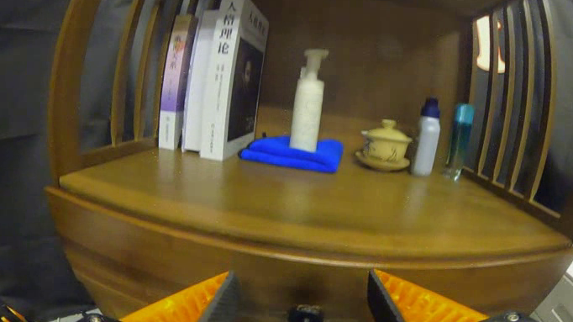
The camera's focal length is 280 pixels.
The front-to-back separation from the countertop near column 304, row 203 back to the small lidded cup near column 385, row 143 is 13 centimetres.
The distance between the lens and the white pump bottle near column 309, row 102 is 40 centimetres.
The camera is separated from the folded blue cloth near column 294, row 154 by 38 centimetres.
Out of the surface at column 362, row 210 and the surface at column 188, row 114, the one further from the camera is the surface at column 188, row 114.
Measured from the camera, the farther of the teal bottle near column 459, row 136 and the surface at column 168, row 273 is the teal bottle near column 459, row 136.
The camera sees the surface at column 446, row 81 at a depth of 46 centimetres.
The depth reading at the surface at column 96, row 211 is 19 centimetres.
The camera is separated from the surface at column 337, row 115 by 50 centimetres.
